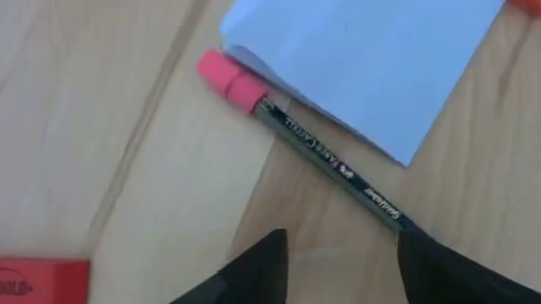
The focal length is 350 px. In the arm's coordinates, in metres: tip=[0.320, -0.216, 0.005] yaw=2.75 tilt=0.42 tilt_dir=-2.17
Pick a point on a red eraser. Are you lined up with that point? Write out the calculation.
Red eraser: pixel (29, 286)
Going straight down, the gripper lands at: (337, 241)
Error right in the picture ~ -0.104 m
Error up in the picture ~ -0.014 m
Picture right, in the arm's axes = (cos(yaw), sin(yaw)) = (cos(2.75), sin(2.75)) = (-0.924, 0.382)
Picture up, in the arm's axes = (-sin(yaw), cos(yaw)) = (-0.382, -0.924)
Move = error right * picture right + error up * picture up = -0.104 * (-0.924, 0.382) + (-0.014) * (-0.382, -0.924) = (0.101, -0.027) m
Target = tip + move = (0.320, -0.216) + (0.101, -0.027) = (0.421, -0.243) m
Distance to move = sqrt(0.101**2 + (-0.027)**2) = 0.105 m
Lined up (within 0.02 m)? 0.105 >= 0.02, so no
